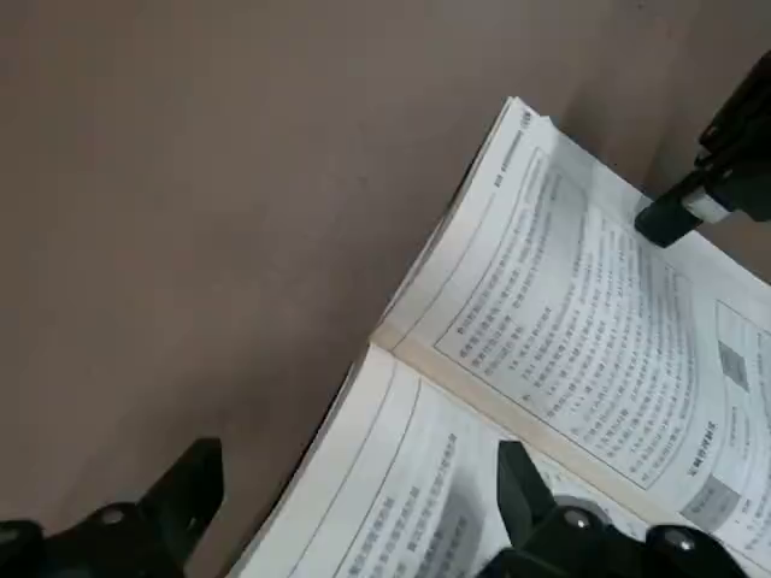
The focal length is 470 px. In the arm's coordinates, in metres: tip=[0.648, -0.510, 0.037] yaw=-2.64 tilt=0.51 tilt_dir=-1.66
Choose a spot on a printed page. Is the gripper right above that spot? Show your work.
Printed page: at (619, 349)
Going straight down, the gripper lands at: (362, 447)
Gap right in the picture ≈ 0.117 m
Gap up in the picture ≈ 0.041 m
Picture right, in the arm's axes = (cos(yaw), sin(yaw)) = (cos(-2.64), sin(-2.64)) = (-0.877, -0.481)
Picture up, in the arm's axes = (-sin(yaw), cos(yaw)) = (0.481, -0.877)
Move = gap right × picture right + gap up × picture up = 0.117 × (-0.877, -0.481) + 0.041 × (0.481, -0.877) = (-0.083, -0.092) m
New position = tip + move = (0.648, -0.510) + (-0.083, -0.092) = (0.565, -0.602) m
Distance to move = √((-0.083)² + (-0.092)²) = 0.124 m
Lined up (within 0.02 m)? 0.124 ≥ 0.02, so no
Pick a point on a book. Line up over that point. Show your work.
Book: at (539, 325)
Going straight down, the gripper lands at: (362, 447)
Gap right in the picture ≈ 0.077 m
Gap up in the picture ≈ 0.048 m
Picture right, in the arm's axes = (cos(yaw), sin(yaw)) = (cos(-2.64), sin(-2.64)) = (-0.877, -0.481)
Picture up, in the arm's axes = (-sin(yaw), cos(yaw)) = (0.481, -0.877)
Move = gap right × picture right + gap up × picture up = 0.077 × (-0.877, -0.481) + 0.048 × (0.481, -0.877) = (-0.044, -0.079) m
New position = tip + move = (0.648, -0.510) + (-0.044, -0.079) = (0.604, -0.589) m
Distance to move = √((-0.044)² + (-0.079)²) = 0.090 m
Lined up before moving (within 0.02 m)? 0.090 ≥ 0.02, so no
